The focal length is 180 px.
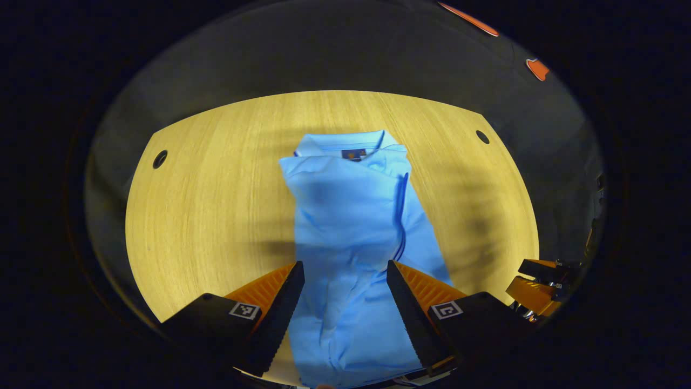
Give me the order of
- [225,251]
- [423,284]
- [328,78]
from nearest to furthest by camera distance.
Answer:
1. [423,284]
2. [225,251]
3. [328,78]

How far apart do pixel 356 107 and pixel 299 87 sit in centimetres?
13.2

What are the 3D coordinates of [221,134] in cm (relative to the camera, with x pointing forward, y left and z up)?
(25.2, 24.3, 14.2)

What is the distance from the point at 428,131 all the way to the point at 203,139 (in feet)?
1.498

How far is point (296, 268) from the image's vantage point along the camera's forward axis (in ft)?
0.454

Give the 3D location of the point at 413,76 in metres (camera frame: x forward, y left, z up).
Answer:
(0.253, -0.144, 0.289)

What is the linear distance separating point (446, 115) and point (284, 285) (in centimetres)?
46.1

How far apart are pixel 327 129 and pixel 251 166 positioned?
14.0cm

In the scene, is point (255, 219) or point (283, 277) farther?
point (255, 219)

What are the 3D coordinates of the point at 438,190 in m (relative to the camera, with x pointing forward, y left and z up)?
(0.241, -0.145, 0.014)

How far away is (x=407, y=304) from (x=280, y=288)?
0.289 ft

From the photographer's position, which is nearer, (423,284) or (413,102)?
(423,284)

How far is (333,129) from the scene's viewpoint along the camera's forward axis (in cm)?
26.7

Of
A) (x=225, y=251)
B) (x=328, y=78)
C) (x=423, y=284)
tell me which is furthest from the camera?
(x=328, y=78)

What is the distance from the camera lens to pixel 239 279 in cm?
17.5

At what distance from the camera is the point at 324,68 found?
0.231 metres

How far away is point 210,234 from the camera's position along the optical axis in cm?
19.1

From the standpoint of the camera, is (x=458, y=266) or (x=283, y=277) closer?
(x=283, y=277)

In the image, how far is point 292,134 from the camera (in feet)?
0.844

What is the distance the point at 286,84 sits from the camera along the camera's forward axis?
0.263m

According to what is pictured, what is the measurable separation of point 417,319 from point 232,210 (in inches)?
9.84

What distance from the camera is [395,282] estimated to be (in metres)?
0.123

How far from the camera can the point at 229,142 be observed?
246mm
